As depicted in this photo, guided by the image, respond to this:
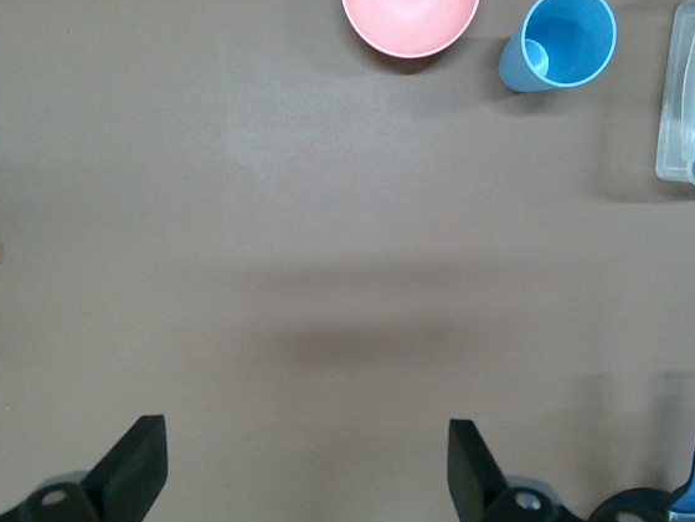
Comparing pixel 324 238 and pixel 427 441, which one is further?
pixel 427 441

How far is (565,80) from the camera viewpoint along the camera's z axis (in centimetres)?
46.9

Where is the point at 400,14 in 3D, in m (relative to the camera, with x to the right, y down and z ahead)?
(0.056, -0.260, 0.502)

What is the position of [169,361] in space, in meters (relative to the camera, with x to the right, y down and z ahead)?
(-0.211, 0.118, 0.567)

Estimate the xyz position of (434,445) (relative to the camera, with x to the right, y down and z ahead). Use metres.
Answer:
(0.107, 0.225, 0.590)

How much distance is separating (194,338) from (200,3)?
0.372 metres

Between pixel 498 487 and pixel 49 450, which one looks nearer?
pixel 498 487

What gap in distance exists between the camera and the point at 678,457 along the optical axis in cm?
59.6

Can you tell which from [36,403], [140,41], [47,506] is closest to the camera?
[47,506]

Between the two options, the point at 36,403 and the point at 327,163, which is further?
the point at 36,403

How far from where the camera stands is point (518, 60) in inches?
17.32

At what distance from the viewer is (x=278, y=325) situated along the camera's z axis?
0.561 m

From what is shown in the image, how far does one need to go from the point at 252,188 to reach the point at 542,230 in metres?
0.333

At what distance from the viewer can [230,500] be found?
599mm

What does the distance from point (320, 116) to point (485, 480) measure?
1.524 feet

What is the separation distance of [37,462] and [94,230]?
30.3 cm

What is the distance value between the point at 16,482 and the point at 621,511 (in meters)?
0.713

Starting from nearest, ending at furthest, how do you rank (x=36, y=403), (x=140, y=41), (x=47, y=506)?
(x=47, y=506) < (x=140, y=41) < (x=36, y=403)

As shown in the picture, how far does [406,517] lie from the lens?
606 millimetres

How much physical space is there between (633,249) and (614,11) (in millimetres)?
261

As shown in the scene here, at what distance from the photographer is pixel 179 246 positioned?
545mm

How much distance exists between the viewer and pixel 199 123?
1.718 feet

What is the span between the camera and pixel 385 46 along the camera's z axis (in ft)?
1.584
